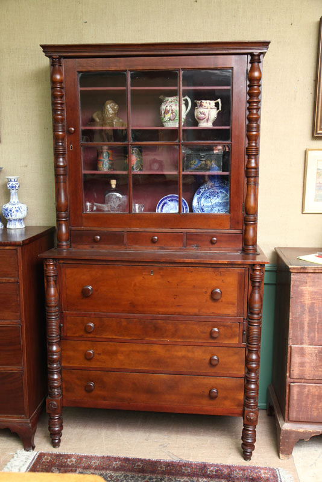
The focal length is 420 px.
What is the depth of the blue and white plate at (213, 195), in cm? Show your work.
Opposite edges: (193, 197), (229, 197)
Real size ~ 19.9 cm
Size in pixels = 229 - 193 = 36 px
Depth = focal length * real size / size in pixels = 420 * 19.9 / 36 = 232.2 cm
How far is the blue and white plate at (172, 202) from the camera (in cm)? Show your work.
Opposite edges: (155, 207), (188, 207)
Real size ~ 18.3 cm
Size in pixels = 188 - 155 = 33 px
Depth = focal length * real size / size in pixels = 420 * 18.3 / 33 = 232.9 cm
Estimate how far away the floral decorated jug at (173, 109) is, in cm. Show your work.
Opposite edges: (176, 95), (176, 127)
Real size ~ 17.1 cm
Size in pixels = 127 - 95 = 32 px
Depth = focal length * real size / size in pixels = 420 * 17.1 / 32 = 224.4 cm
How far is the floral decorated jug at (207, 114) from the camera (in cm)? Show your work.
Opposite edges: (207, 100), (207, 127)
Real size ~ 14.3 cm
Size in pixels = 127 - 100 = 27 px
Depth = focal length * real size / size in pixels = 420 * 14.3 / 27 = 222.4 cm
